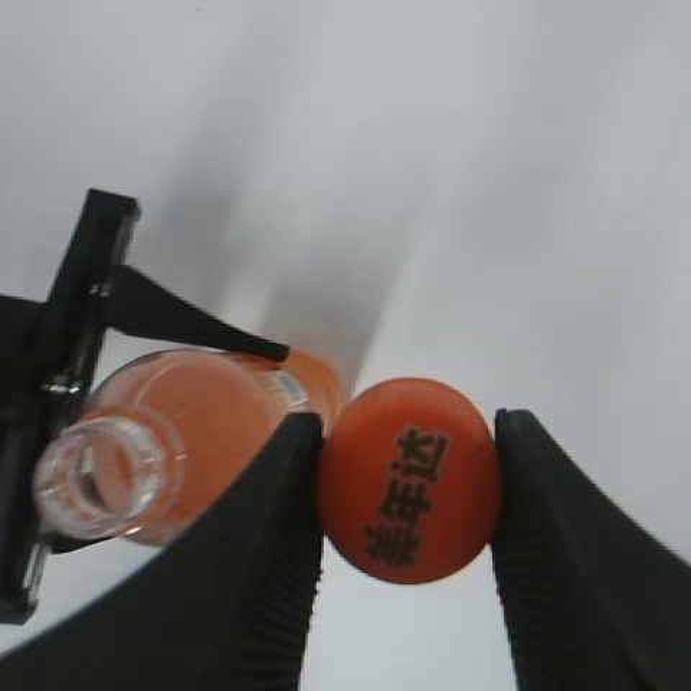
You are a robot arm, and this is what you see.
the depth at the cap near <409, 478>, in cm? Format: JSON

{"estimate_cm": 10.2}

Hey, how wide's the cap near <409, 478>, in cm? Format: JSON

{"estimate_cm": 2.7}

